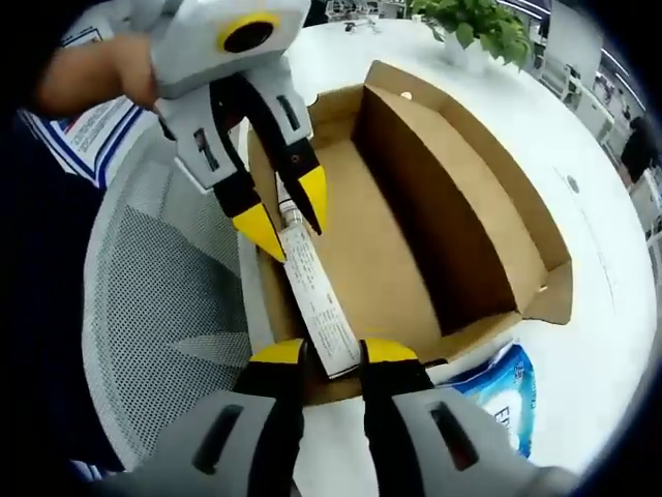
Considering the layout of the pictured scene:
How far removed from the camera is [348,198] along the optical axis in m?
0.253

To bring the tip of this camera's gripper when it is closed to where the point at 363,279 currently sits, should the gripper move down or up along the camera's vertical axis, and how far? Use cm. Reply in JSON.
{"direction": "up", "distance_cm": 2.2}

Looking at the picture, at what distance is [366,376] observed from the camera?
7.7 centimetres

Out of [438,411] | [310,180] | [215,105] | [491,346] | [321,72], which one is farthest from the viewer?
[321,72]

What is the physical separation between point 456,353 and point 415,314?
3.59 inches

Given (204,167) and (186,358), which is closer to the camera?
(204,167)

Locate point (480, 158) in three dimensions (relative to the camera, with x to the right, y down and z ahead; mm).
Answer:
(202, -117, 229)

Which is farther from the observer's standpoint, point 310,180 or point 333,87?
point 333,87

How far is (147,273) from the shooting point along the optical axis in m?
0.167

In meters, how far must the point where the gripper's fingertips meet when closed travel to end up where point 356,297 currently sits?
0.080

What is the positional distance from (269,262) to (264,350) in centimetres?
7.3

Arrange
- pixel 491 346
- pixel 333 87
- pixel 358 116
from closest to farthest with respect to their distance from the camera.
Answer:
1. pixel 491 346
2. pixel 358 116
3. pixel 333 87

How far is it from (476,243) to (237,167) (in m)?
0.169

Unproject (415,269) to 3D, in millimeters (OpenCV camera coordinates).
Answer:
(84, 25, 208)

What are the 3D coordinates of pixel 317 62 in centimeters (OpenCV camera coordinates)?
(-4.4, -54.7, 48.3)

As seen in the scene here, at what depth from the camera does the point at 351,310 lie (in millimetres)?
202

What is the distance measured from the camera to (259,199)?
12.1 cm

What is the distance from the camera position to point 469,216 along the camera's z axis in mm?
139

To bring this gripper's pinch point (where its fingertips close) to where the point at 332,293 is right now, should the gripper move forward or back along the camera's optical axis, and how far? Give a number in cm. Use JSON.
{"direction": "forward", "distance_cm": 2.2}

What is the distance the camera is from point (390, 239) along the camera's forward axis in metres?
0.225

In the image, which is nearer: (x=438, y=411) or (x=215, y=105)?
(x=438, y=411)

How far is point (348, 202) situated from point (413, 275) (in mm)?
111

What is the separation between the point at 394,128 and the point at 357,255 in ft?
0.460

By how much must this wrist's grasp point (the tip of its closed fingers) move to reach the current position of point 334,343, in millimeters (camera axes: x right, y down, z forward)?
(-9, 10, 7)

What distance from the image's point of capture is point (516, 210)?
191 millimetres

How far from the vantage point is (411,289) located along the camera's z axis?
201 millimetres

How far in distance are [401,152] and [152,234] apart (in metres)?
0.291
